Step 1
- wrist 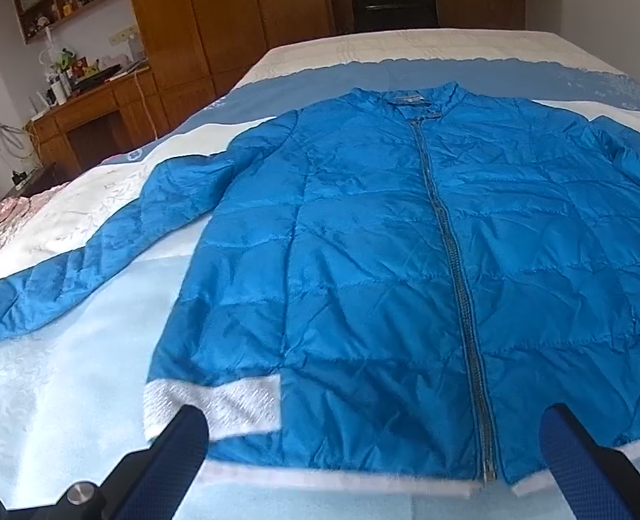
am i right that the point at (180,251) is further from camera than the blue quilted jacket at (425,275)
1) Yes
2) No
1) Yes
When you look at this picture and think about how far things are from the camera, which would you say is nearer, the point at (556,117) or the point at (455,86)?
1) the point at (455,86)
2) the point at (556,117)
2) the point at (556,117)
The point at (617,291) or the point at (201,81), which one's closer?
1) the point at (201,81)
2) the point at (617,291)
2) the point at (617,291)
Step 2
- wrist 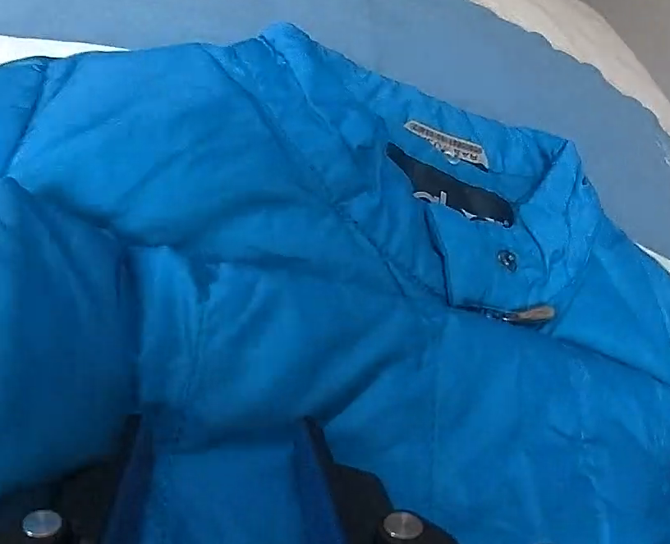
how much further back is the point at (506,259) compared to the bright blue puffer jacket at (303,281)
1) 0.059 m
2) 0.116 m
1) 0.059 m
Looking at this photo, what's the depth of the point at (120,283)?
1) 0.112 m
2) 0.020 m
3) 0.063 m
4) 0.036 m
1) 0.112 m
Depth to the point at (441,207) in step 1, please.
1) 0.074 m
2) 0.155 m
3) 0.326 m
3) 0.326 m
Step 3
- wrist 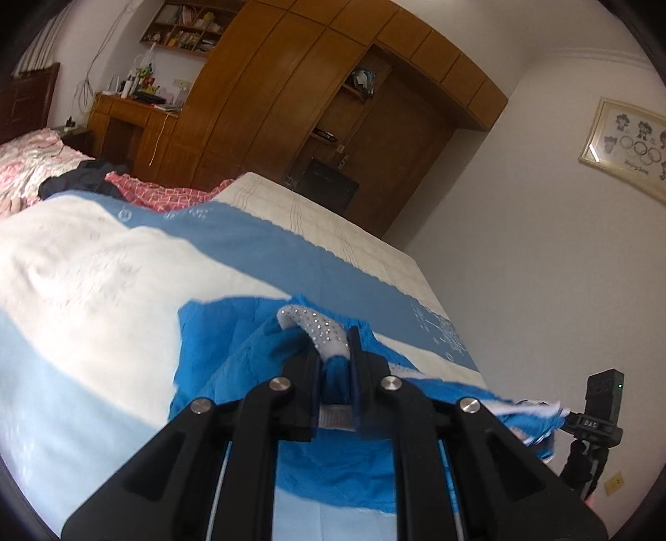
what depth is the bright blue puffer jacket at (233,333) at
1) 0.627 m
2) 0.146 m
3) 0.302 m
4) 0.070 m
3) 0.302 m
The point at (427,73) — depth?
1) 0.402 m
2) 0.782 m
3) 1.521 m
3) 1.521 m
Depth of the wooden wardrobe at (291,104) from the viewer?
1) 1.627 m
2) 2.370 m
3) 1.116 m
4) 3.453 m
1) 1.627 m
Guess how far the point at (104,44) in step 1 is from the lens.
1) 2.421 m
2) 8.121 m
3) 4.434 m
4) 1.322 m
1) 2.421 m
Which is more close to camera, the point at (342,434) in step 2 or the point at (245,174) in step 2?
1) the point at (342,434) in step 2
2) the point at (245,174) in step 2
1) the point at (342,434) in step 2
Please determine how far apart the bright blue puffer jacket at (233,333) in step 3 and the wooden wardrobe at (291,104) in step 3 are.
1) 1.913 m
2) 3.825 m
1) 1.913 m
